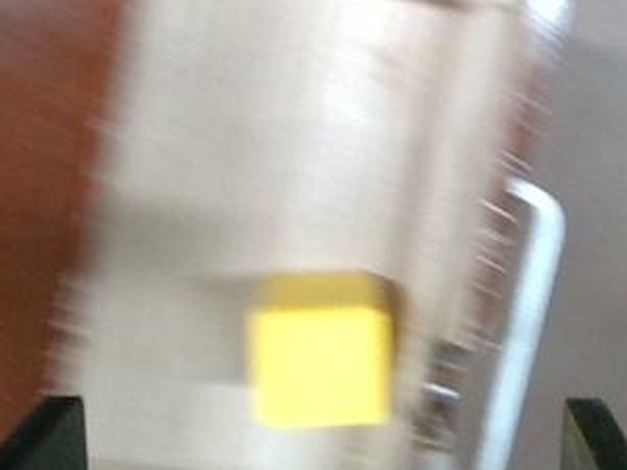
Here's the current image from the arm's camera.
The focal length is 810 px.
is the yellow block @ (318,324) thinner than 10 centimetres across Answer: Yes.
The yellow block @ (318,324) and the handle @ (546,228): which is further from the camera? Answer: The handle is the farther one.
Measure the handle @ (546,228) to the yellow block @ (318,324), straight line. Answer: approx 23.1 centimetres
